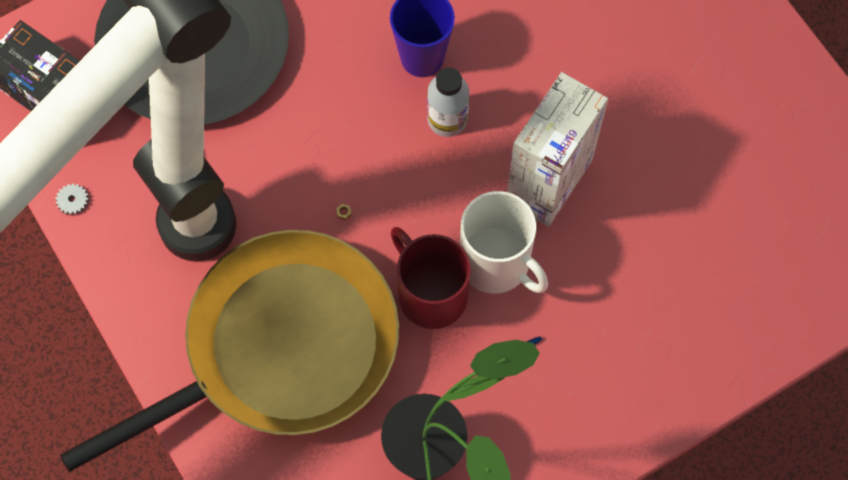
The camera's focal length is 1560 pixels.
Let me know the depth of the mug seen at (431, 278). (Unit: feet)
6 ft.
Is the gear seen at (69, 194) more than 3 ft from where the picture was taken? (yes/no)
Yes.
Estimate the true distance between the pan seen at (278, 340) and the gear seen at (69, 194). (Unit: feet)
1 ft.
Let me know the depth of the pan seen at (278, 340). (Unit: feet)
6 ft.
